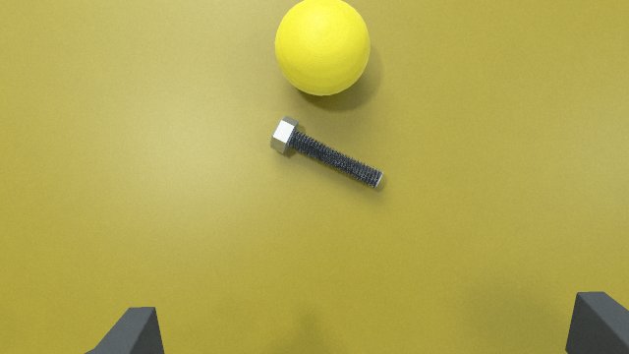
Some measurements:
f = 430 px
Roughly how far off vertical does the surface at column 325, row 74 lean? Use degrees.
38
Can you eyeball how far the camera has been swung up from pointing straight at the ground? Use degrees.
5
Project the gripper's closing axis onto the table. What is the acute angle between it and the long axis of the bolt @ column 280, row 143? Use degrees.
28
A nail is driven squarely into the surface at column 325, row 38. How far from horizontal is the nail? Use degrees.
78
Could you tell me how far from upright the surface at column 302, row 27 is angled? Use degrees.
66
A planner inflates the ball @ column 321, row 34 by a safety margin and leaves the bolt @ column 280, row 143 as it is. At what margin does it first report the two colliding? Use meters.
0.015
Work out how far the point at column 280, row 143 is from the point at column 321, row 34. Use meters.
0.054
